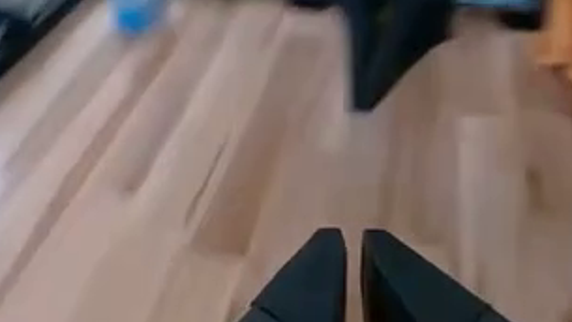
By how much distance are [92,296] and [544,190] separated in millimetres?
304

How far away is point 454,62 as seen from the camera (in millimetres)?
549

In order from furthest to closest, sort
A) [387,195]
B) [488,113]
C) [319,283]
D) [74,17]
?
[74,17] → [488,113] → [387,195] → [319,283]

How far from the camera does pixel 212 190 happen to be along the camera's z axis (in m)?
0.434

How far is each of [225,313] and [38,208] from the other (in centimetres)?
16.7

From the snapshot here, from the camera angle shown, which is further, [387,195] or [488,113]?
[488,113]

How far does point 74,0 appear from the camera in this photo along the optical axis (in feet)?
2.228

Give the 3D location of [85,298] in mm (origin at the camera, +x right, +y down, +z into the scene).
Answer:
(-119, 82, 364)

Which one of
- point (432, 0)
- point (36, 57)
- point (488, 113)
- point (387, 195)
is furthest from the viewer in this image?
point (36, 57)

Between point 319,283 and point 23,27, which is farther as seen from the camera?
point 23,27

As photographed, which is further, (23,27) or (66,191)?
(23,27)

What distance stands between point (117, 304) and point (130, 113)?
19.9cm

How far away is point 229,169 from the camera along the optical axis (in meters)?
0.450

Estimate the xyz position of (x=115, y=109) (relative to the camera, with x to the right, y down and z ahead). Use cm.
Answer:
(-14.4, -4.4, 51.7)

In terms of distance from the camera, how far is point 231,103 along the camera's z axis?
0.516 metres

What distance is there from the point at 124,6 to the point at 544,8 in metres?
0.407

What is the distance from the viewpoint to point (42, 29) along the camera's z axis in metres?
0.626

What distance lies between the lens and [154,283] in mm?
370

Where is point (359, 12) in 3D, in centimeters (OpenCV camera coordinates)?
(4.5, -9.2, 37.3)

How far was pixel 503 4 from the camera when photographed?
0.356m

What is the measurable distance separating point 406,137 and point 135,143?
211mm

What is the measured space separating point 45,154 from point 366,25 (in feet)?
0.883

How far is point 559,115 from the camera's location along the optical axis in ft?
1.573
